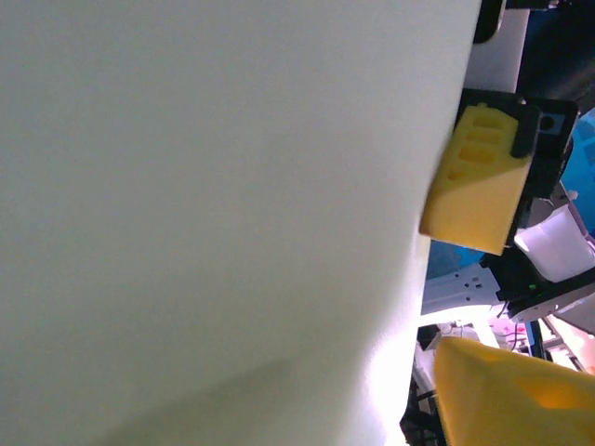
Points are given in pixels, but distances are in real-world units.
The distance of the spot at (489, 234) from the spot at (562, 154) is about 7.7 cm.
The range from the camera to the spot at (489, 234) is 11.7 cm.
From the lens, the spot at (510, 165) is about 11.2 cm away.
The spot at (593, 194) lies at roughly 50.6 cm from the camera.
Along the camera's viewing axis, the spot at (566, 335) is 53.4 cm out.
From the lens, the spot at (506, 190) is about 11.1 cm away.
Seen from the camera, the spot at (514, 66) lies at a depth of 16.2 cm.
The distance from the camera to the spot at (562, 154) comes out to 15.9 cm.
